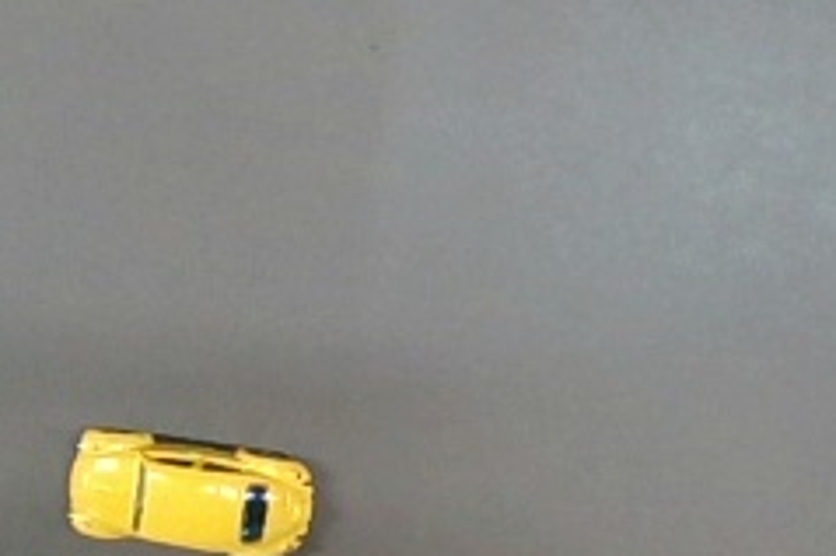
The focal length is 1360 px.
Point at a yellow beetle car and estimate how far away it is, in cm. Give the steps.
Position in the image: (211, 498)
Endpoints: (70, 478), (312, 513)
Span in the image = √((312 − 70)² + (513 − 478)²) = 245 px
Physical span ≈ 10.3 cm
Depth = focal length × physical span ÷ span in the image = 1360 × 10.3 ÷ 245 = 57.2 cm
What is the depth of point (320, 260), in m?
0.60
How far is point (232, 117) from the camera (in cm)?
59.7
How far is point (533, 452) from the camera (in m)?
0.61
